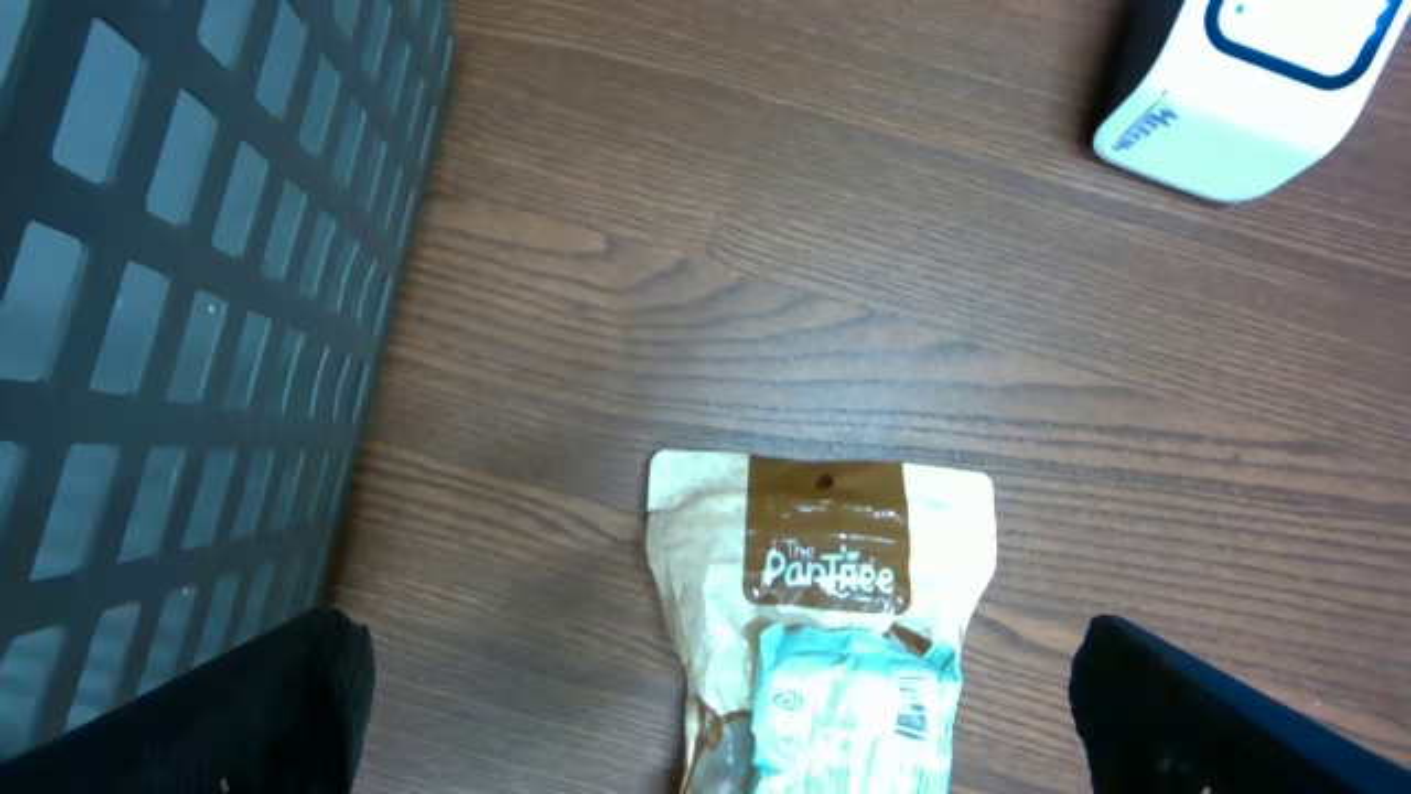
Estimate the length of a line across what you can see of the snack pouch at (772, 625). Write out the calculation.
Real span ≈ 12.5 cm
Edge pixels: (665, 621), (963, 633)
Span in pixels = √((963 − 665)² + (633 − 621)²) = 298 px
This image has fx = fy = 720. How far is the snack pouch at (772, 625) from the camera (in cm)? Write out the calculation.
Distance from the camera = focal length × real span ÷ span in pixels = 720 × 12.5 ÷ 298 = 30.2 cm
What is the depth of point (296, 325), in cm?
21.3
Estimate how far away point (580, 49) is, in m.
0.353
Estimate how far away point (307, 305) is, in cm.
21.7
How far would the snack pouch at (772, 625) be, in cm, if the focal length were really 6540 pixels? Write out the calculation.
Distance from the camera = focal length × real span ÷ span in pixels = 6540 × 12.5 ÷ 298 = 274.3 cm
